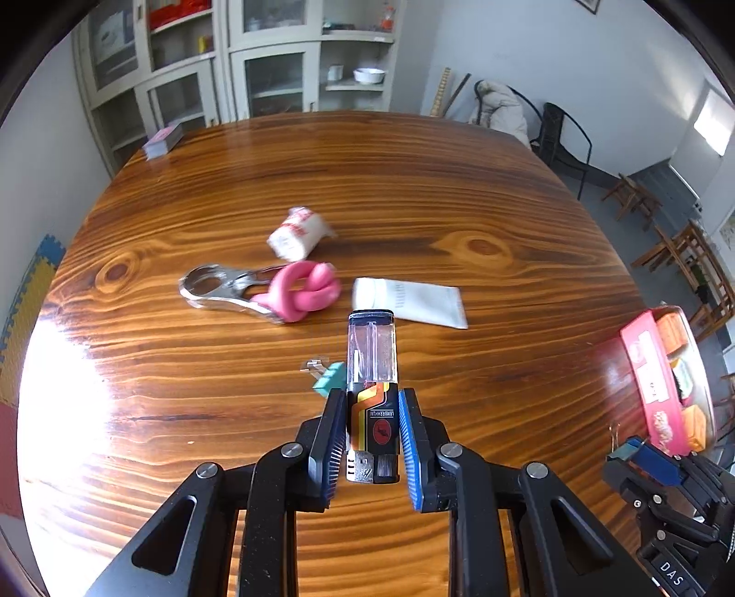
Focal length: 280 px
Is the white tube near (427,303)'s width under 3 inches? (yes/no)
Yes
At what distance from the camera does the white tube near (427,303) appear? (in inches)
9.5
Depth to the lighter near (373,438), please. (in inches)
4.5
